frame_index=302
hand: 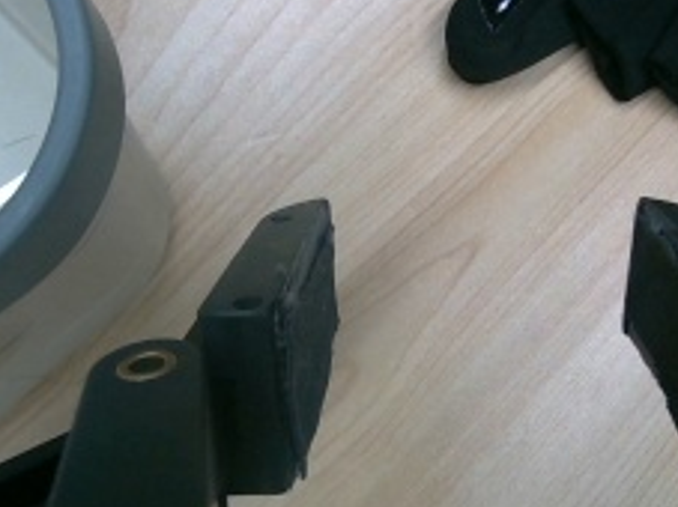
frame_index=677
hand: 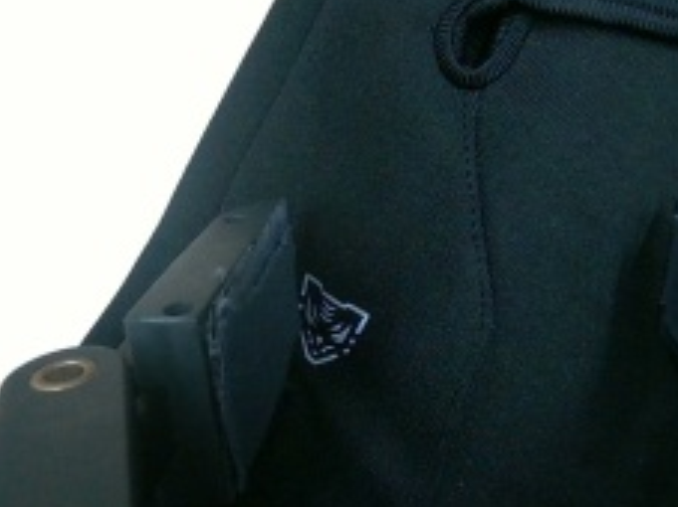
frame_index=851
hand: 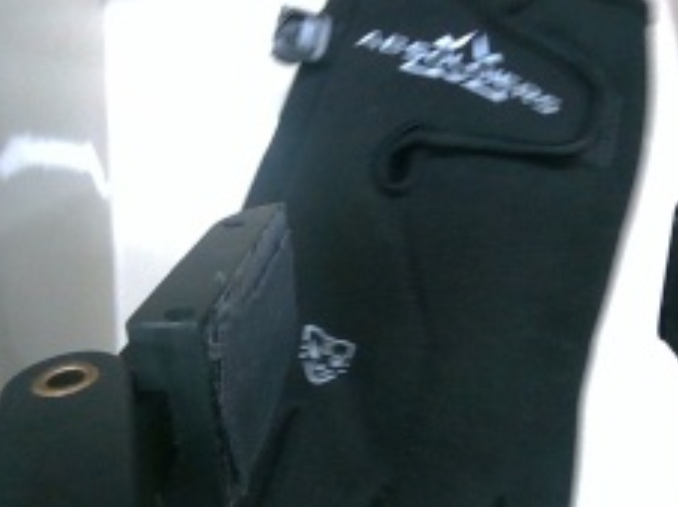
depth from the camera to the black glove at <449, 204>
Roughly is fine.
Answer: 19 cm
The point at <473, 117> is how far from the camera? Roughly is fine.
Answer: 19 cm
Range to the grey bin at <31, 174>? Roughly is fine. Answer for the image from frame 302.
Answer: 9 cm
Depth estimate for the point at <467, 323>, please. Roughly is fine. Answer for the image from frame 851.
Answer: 18 cm
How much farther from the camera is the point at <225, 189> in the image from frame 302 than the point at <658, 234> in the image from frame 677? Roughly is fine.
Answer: 9 cm
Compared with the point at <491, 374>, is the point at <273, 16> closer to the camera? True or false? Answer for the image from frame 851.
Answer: False
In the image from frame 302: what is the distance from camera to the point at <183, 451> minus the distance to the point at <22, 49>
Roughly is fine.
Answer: -12 cm
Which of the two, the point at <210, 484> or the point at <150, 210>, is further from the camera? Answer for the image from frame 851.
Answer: The point at <150, 210>
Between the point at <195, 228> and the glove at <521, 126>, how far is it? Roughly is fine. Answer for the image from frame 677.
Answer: 5 cm
